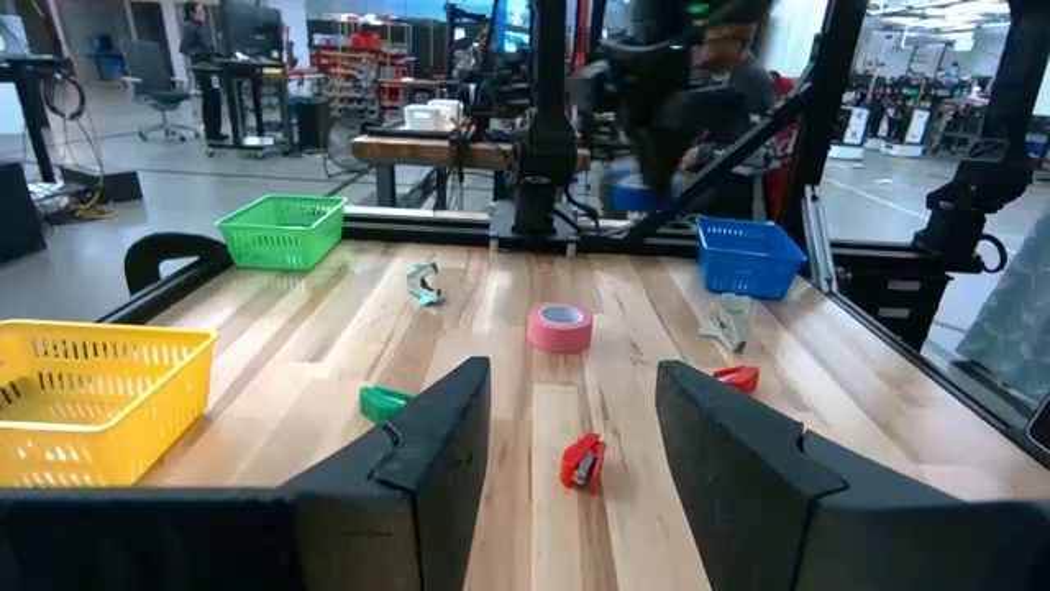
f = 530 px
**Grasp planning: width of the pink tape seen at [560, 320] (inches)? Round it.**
2 inches wide.

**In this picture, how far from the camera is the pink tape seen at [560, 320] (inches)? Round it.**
It's about 20 inches away.

